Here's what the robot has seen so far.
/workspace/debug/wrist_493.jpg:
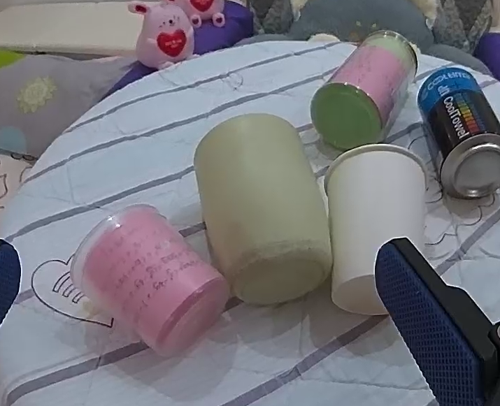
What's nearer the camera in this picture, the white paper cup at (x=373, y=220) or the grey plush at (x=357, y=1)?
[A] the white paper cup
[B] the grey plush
A
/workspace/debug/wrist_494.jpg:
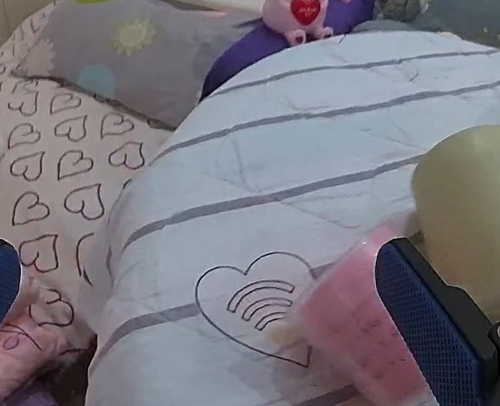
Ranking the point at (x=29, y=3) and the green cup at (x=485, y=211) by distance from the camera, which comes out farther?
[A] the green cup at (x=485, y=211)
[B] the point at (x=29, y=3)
B
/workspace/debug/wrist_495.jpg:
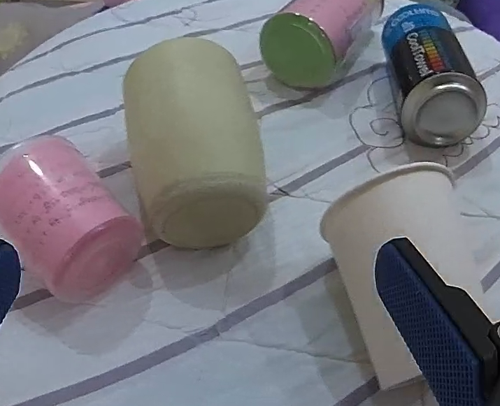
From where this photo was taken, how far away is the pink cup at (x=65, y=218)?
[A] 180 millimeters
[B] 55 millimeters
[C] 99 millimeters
A
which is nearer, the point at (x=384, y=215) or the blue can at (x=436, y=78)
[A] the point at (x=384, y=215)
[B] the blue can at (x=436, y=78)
A
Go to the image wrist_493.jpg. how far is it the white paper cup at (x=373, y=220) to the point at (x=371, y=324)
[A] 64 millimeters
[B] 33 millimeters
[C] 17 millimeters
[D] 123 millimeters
A
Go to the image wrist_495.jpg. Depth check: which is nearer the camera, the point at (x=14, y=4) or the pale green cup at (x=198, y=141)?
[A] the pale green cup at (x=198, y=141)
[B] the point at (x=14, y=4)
A
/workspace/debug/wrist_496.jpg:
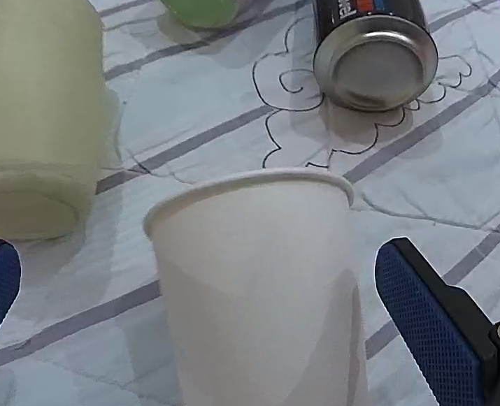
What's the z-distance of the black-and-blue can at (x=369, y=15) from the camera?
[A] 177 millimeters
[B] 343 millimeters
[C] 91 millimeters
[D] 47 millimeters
A
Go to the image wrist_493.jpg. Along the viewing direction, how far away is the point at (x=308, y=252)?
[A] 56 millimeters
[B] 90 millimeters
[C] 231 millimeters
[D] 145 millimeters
C
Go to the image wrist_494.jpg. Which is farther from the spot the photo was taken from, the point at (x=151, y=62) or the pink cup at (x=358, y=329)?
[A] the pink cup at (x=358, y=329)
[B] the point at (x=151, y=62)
B
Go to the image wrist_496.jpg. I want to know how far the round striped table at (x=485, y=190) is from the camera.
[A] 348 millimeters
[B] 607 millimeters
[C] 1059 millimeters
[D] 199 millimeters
D
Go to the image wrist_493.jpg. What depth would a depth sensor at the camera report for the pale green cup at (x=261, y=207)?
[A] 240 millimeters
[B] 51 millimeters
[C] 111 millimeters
A
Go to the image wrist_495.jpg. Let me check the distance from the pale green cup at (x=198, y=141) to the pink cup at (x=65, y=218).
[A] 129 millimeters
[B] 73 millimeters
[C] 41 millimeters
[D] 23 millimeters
B
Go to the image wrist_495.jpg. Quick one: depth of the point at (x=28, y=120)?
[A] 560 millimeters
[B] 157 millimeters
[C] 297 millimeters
C
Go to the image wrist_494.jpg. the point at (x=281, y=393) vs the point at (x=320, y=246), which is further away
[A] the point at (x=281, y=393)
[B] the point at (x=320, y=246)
B
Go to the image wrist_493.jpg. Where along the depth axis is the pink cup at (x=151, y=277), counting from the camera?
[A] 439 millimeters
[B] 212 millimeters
B
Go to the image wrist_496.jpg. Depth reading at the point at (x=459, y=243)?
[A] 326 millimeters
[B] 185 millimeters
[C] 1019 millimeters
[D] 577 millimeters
B
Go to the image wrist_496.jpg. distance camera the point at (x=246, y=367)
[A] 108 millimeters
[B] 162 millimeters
A
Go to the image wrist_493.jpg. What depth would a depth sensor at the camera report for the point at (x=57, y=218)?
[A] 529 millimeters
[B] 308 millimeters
B
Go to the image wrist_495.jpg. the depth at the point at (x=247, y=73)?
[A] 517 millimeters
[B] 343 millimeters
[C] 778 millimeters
B
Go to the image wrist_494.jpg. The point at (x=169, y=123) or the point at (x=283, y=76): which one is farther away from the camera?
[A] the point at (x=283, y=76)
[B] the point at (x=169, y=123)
B
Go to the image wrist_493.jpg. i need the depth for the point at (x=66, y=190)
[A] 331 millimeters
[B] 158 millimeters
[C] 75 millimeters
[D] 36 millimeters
A
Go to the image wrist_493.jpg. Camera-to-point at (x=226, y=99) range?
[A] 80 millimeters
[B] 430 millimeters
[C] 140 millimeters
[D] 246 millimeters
B
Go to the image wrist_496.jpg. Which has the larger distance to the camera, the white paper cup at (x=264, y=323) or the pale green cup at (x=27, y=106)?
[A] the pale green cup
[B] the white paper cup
A
